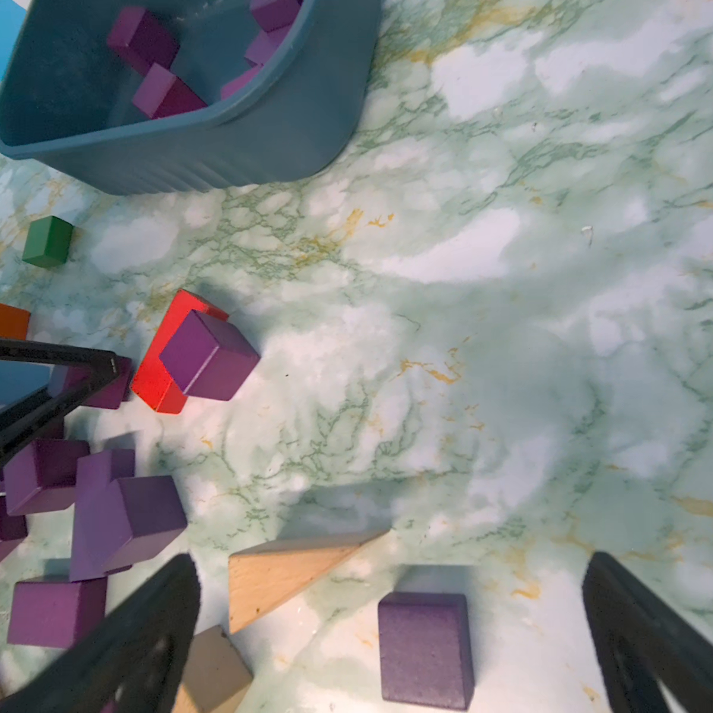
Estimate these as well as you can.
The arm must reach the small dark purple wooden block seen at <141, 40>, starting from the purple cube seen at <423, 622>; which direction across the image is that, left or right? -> left
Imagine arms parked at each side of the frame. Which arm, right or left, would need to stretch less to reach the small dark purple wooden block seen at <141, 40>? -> left
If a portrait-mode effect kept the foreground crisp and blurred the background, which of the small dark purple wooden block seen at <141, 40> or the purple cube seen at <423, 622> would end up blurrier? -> the small dark purple wooden block
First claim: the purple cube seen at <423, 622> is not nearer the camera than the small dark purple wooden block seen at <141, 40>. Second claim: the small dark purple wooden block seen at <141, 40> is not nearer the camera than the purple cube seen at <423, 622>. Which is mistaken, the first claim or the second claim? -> the first claim
